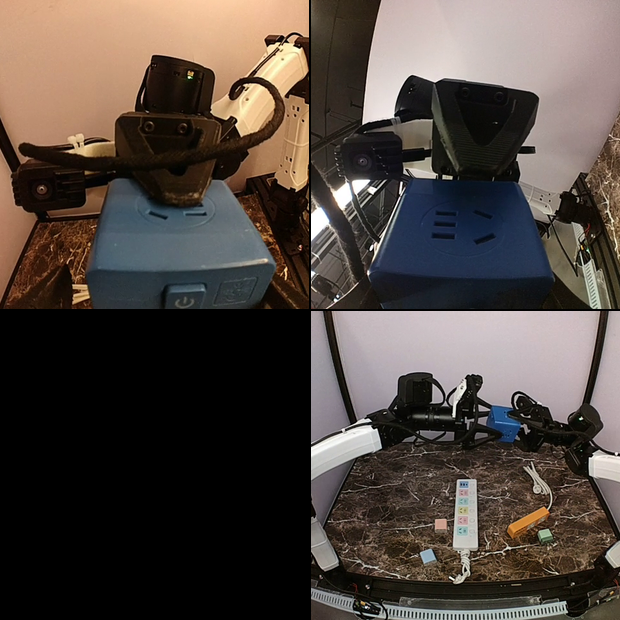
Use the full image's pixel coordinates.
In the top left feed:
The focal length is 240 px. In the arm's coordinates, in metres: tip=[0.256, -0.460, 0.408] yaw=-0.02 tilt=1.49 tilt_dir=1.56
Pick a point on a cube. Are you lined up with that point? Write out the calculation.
Cube: at (177, 243)
Where the gripper would land if lowered straight down: (163, 280)
Error right in the picture ≈ 0.011 m
Error up in the picture ≈ -0.006 m (measured in the arm's xy plane; from this camera angle, the point appears above the landing spot)
Picture right, in the arm's axes = (cos(yaw), sin(yaw)) = (cos(-0.02), sin(-0.02)) = (1.000, -0.020)
Picture up, in the arm's axes = (-sin(yaw), cos(yaw)) = (0.020, 1.000)
Move = error right × picture right + error up × picture up = 0.011 × (1.000, -0.020) + (-0.006) × (0.020, 1.000) = (0.011, -0.006) m
Goal = tip + move = (0.256, -0.460) + (0.011, -0.006) = (0.267, -0.466) m
Length of the move = √(0.011² + (-0.006)²) = 0.013 m
Lined up (within 0.02 m)? 0.013 < 0.02, so yes
